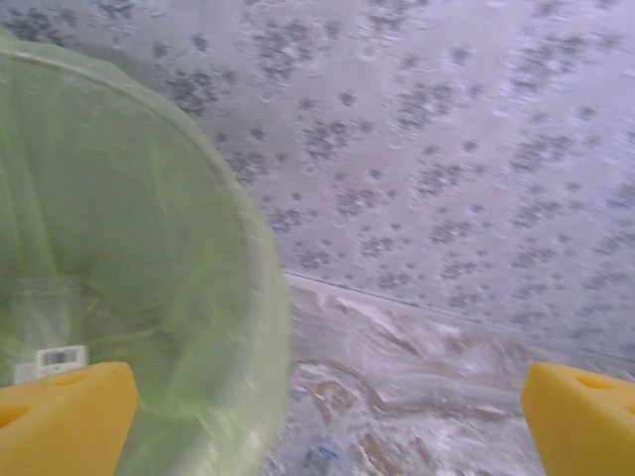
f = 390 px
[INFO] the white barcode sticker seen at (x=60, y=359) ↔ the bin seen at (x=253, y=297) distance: 26 centimetres
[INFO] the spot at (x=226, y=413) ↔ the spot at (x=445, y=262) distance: 39 centimetres
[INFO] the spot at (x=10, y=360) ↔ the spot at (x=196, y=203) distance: 29 centimetres
